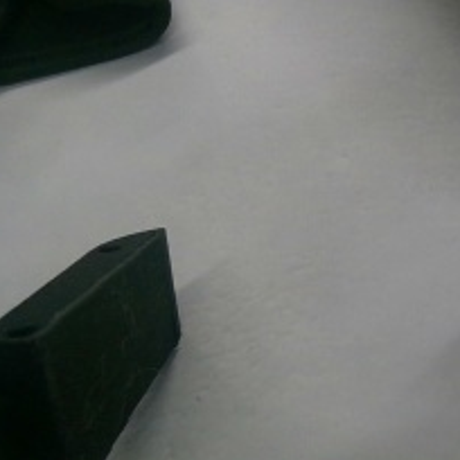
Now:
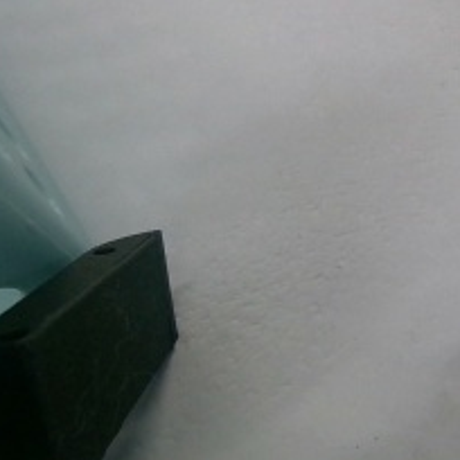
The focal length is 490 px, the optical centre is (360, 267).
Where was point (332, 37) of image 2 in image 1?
[213, 119]
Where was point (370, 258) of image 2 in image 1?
[237, 386]
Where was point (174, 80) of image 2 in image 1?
[32, 176]
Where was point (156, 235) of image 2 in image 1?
on the gripper
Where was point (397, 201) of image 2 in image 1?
[272, 316]
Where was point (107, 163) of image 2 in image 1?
out of view
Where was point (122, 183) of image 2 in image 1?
out of view
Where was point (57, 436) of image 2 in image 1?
on the gripper
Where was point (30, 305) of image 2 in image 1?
on the gripper
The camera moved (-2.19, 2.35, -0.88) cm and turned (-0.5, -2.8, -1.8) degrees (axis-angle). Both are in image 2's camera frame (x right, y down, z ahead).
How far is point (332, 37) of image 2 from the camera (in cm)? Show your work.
Same point in image 1: (213, 119)
Lens distortion: small
With the camera's turn undone = (213, 119) rotated by (0.5, 2.8, 1.8) degrees = (243, 112)
Disparity in x = 243 - 332 = -89 px
Pixels from centre = 243 - 360 = -117 px
Depth = (focal length * move right - pixels from centre * move ahead) / disparity = (490 * (-2.19) - (-117) * (-0.88)) / (-89) = (-1073.1 - 102.96) / (-89) = -1176.06 / (-89) = 13.2 cm
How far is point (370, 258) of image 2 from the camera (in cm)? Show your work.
Same point in image 1: (237, 386)
Lens distortion: small
With the camera's turn undone = (237, 386) rotated by (0.5, 2.8, 1.8) degrees = (259, 377)
Disparity in y = 377 - 258 = 119 px
Pixels from centre = 377 - 267 = 110 px
Depth = (focal length * move down - pixels from centre * move ahead) / disparity = (490 * 2.35 - 110 * (-0.88)) / 119 = (1151.5 - (-96.8)) / 119 = 1248.3 / 119 = 10.5 cm
